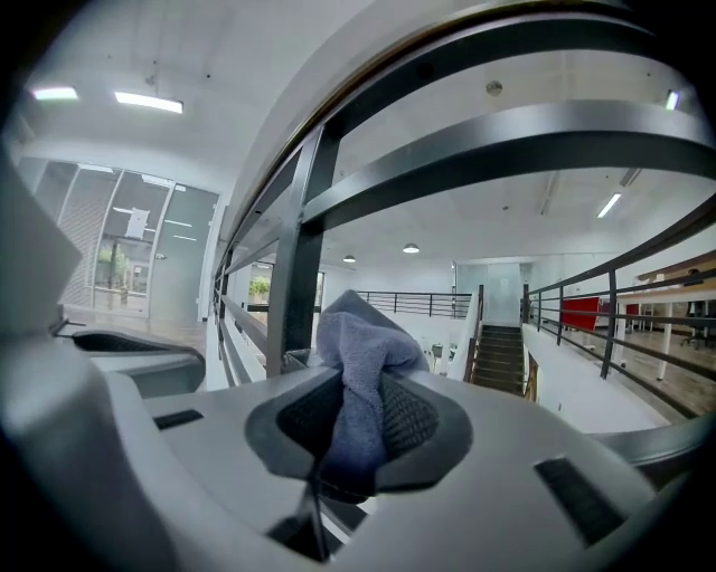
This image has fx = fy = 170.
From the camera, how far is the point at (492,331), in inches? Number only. 168.6
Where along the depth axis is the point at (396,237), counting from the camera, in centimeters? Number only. 716.7
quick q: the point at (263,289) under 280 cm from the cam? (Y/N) N.
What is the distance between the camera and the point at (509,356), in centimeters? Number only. 331.5
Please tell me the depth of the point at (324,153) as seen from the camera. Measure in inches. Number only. 8.2
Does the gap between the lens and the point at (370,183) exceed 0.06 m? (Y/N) Y.
